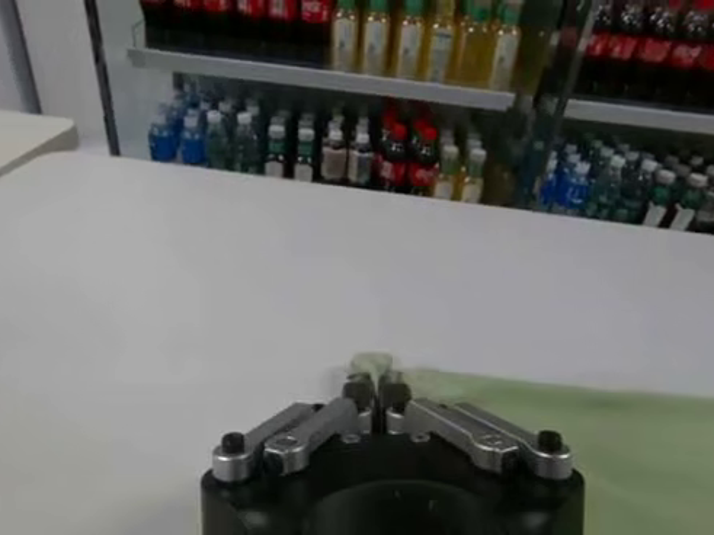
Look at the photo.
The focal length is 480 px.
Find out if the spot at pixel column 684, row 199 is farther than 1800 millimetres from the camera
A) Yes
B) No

B

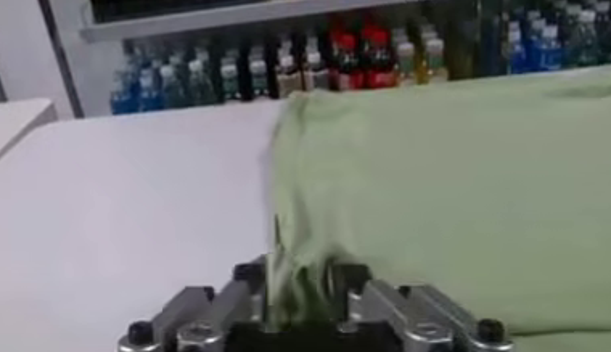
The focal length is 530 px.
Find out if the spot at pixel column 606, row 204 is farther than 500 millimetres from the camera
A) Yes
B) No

B

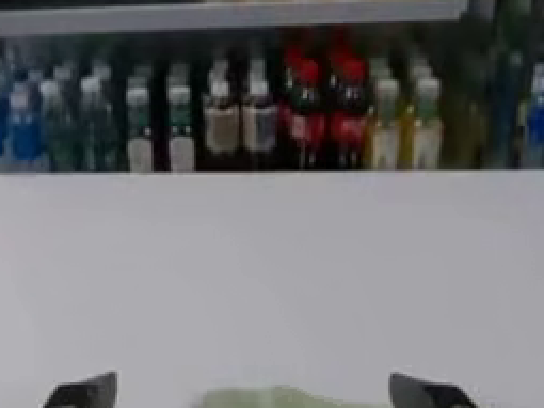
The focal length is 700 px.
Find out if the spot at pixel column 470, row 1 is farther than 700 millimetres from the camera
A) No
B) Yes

B

